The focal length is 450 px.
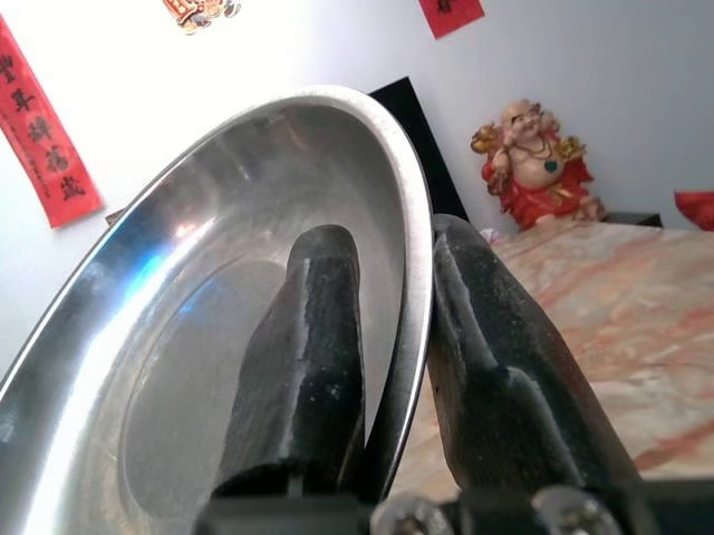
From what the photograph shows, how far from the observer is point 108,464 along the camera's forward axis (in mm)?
171

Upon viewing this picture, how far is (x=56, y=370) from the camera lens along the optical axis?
0.196 metres

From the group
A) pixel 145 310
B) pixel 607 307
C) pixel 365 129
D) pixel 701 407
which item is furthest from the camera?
pixel 607 307

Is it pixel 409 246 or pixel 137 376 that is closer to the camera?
pixel 409 246

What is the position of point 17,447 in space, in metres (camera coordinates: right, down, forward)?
(-0.134, 0.072, 0.176)

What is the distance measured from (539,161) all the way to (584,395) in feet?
4.624

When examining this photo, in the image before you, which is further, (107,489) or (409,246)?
(107,489)

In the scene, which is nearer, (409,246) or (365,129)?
(409,246)

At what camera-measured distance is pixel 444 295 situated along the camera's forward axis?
0.071 metres

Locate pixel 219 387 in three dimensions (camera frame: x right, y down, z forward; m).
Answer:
(-0.048, 0.043, 0.157)

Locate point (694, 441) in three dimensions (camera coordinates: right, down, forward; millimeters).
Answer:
(228, 120, 301)

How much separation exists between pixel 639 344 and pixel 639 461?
14.9cm

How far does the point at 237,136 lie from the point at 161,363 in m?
0.100

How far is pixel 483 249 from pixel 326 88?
85mm

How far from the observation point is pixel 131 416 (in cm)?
18.1

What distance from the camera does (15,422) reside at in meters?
0.180

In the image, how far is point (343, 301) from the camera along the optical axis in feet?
0.226

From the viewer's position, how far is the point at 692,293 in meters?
0.454

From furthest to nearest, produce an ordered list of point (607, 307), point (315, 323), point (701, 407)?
point (607, 307)
point (701, 407)
point (315, 323)

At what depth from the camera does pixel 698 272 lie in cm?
48.7

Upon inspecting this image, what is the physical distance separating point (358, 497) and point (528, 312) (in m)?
0.037

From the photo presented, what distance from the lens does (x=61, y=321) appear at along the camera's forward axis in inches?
7.93

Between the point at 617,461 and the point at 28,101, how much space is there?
1.759 metres
